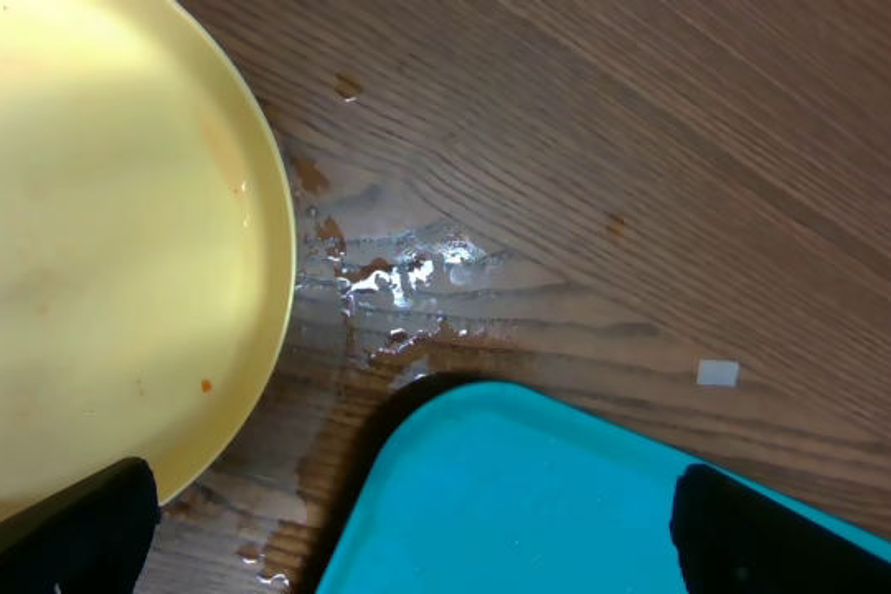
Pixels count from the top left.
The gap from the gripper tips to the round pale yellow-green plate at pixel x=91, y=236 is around 5 inches.
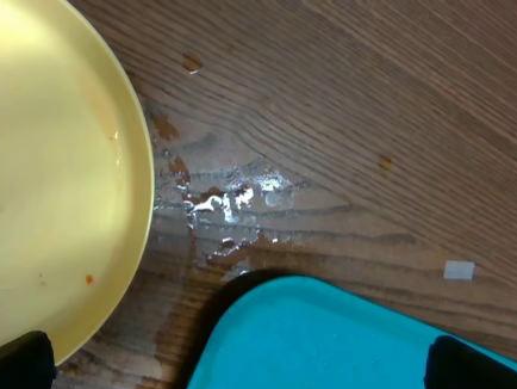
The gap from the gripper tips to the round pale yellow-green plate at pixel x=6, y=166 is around 6 inches.
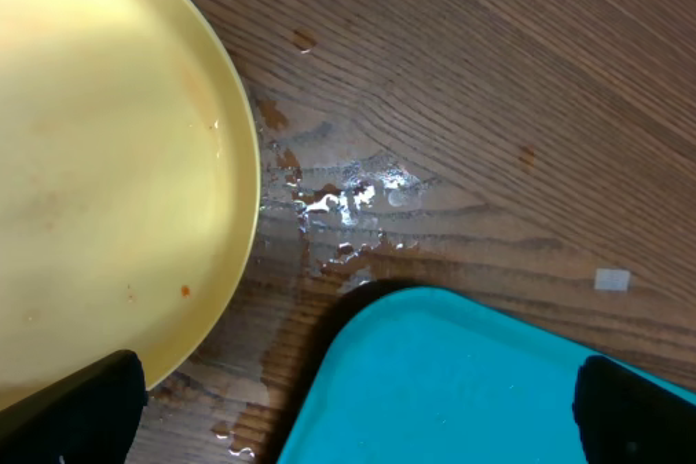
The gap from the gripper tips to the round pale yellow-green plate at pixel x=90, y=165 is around 5 inches.
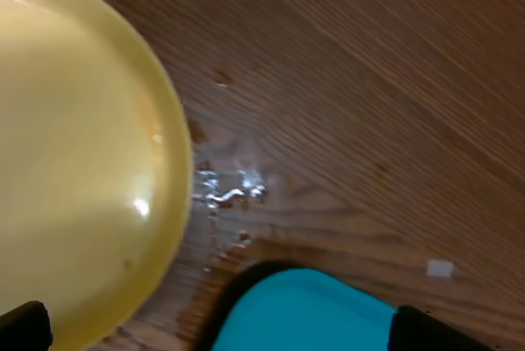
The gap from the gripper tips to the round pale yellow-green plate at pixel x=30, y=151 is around 5 inches.
